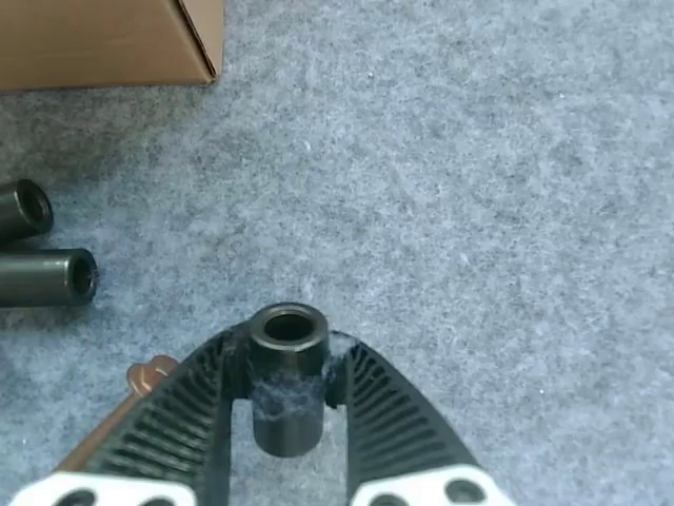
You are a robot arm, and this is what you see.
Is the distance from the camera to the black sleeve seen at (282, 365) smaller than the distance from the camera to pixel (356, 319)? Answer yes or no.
Yes

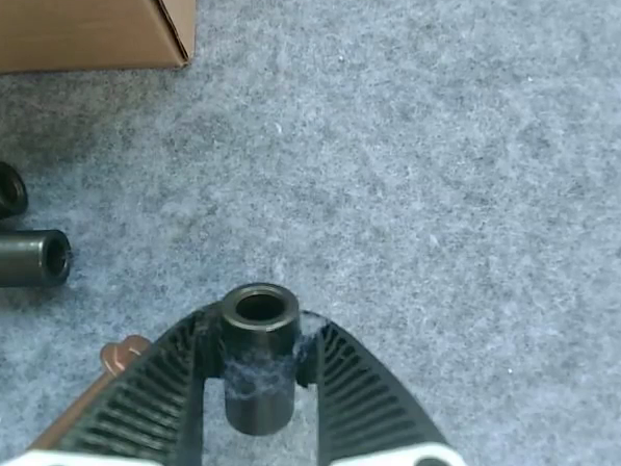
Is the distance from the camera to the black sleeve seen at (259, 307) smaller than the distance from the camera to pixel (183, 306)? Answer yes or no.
Yes

